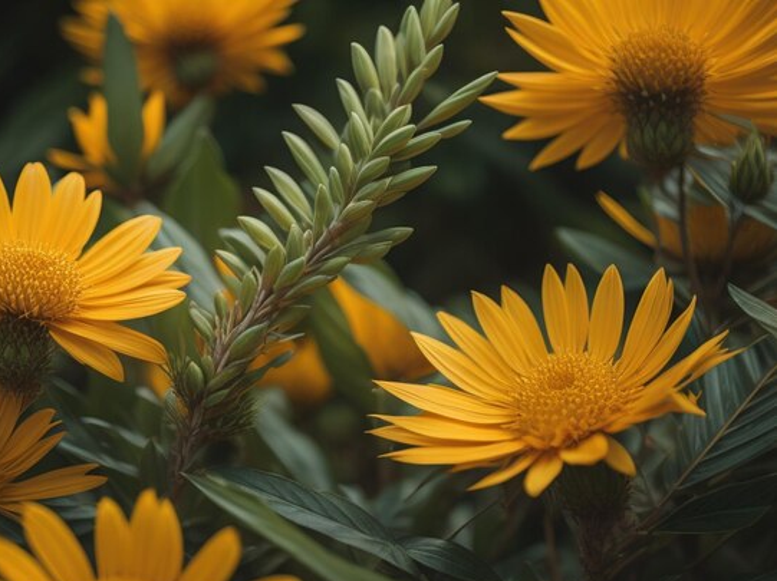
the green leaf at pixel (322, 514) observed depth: 32.0cm.
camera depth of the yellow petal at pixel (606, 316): 33.3cm.
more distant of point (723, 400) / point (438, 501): Point (438, 501).
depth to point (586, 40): 35.5cm.
